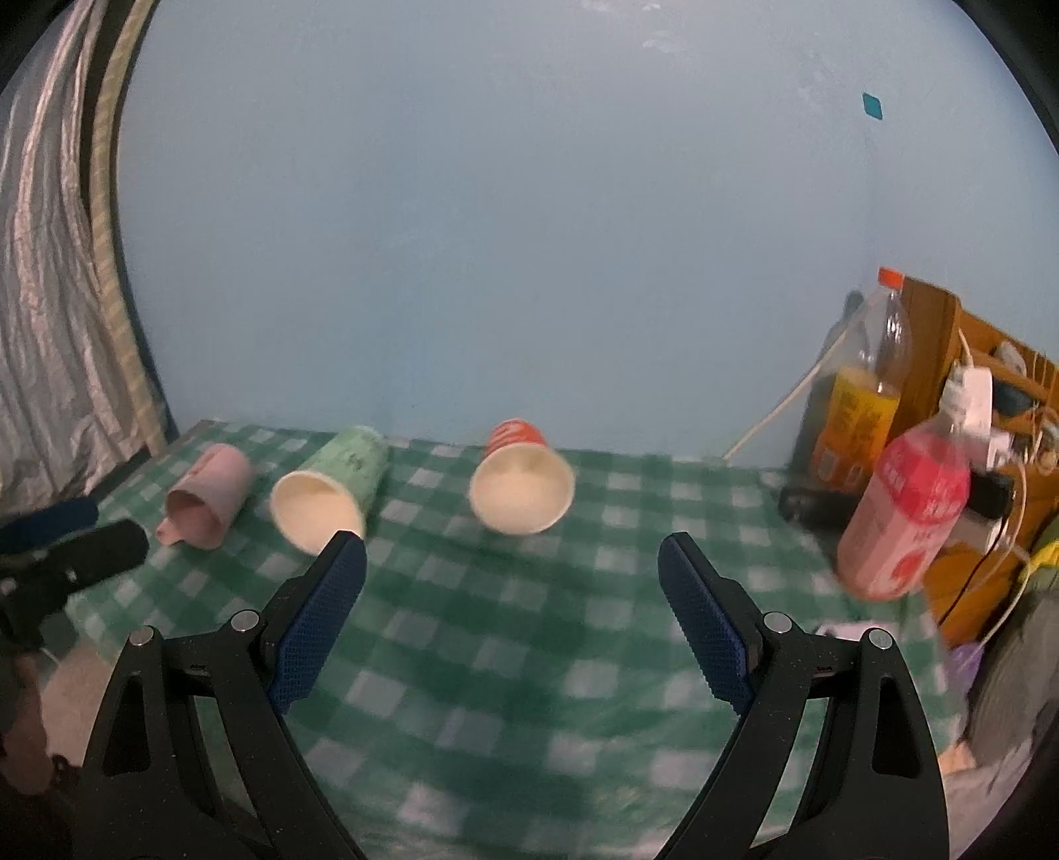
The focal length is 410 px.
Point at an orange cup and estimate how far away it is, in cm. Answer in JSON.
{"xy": [519, 479], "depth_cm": 37.3}
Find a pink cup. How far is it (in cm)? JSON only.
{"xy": [205, 496], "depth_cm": 28.8}
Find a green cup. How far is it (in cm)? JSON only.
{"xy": [331, 483], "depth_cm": 29.4}
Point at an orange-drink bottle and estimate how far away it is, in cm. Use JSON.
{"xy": [864, 390], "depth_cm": 29.9}
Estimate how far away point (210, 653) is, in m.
0.054
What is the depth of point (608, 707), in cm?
20.9
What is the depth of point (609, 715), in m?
0.204
